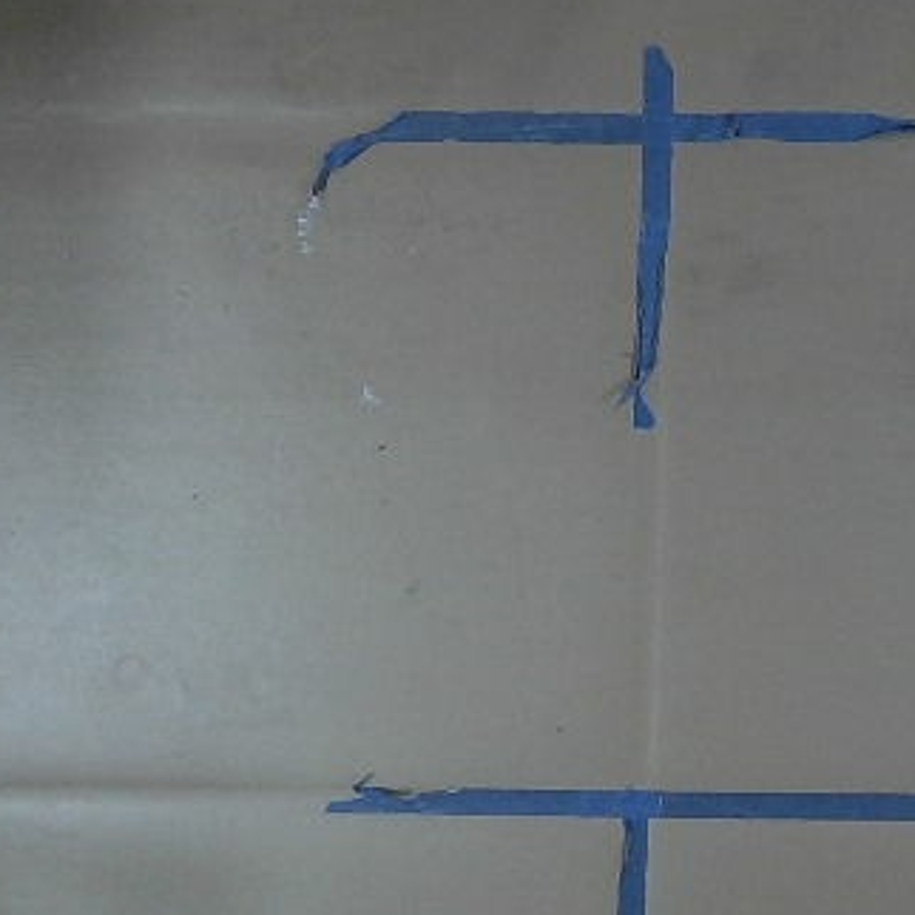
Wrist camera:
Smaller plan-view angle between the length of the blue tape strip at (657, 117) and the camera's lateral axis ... 88°
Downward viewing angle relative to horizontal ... 82°
